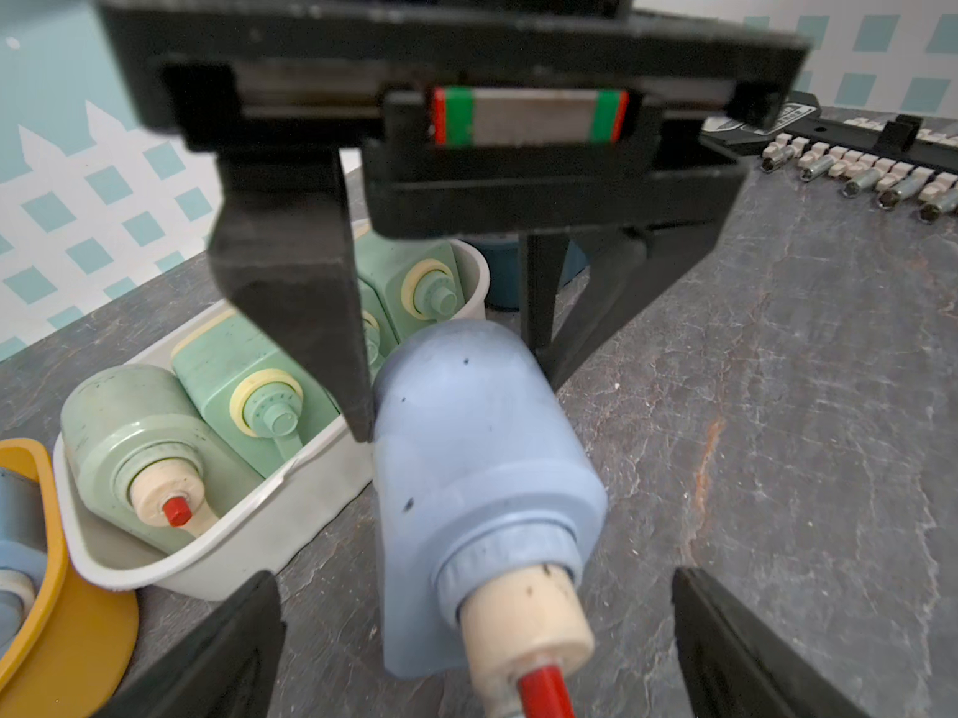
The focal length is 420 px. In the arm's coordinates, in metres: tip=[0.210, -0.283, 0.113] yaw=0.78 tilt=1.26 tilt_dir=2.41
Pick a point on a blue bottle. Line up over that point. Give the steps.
Blue bottle: at (468, 464)
Going straight down, the gripper lands at: (470, 597)
Gap right in the image ≈ 0.005 m
Gap up in the image ≈ 0.015 m
Image right, in the arm's axes = (cos(yaw), sin(yaw)) = (cos(0.78), sin(0.78)) = (0.711, 0.703)
Image up, in the arm's axes = (-sin(yaw), cos(yaw)) = (-0.703, 0.711)
Move = gap right · image right + gap up · image up = 0.005 · (0.711, 0.703) + 0.015 · (-0.703, 0.711) = (-0.007, 0.014) m
Goal = tip + move = (0.210, -0.283) + (-0.007, 0.014) = (0.203, -0.269) m
Distance to move = √((-0.007)² + 0.014²) = 0.016 m
Already lined up (within 0.02 m)? 0.016 < 0.02, so yes
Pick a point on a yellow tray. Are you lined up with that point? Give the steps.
Yellow tray: at (89, 612)
Going straight down, the gripper lands at: (470, 597)
Gap right in the image ≈ -0.183 m
Gap up in the image ≈ 0.025 m (as if seen from straight overhead; perspective puts the point's pixel below the landing spot)
Image right, in the arm's axes = (cos(yaw), sin(yaw)) = (cos(0.78), sin(0.78)) = (0.711, 0.703)
Image up, in the arm's axes = (-sin(yaw), cos(yaw)) = (-0.703, 0.711)
Move = gap right · image right + gap up · image up = -0.183 · (0.711, 0.703) + 0.025 · (-0.703, 0.711) = (-0.148, -0.111) m
Goal = tip + move = (0.210, -0.283) + (-0.148, -0.111) = (0.062, -0.394) m
Distance to move = √((-0.148)² + (-0.111)²) = 0.185 m
Lined up (within 0.02 m)? 0.185 ≥ 0.02, so no
